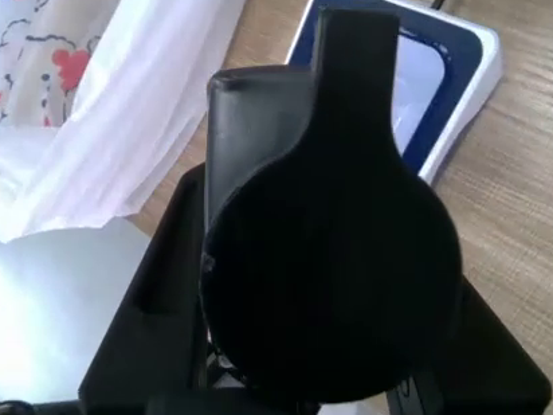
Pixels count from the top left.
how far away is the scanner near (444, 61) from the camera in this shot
Around 188mm.

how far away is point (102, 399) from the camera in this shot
Around 67mm.

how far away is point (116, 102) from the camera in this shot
Around 264mm.

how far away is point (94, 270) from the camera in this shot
Around 1302mm.

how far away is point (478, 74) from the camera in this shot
Around 182mm.

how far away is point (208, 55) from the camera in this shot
Around 288mm.

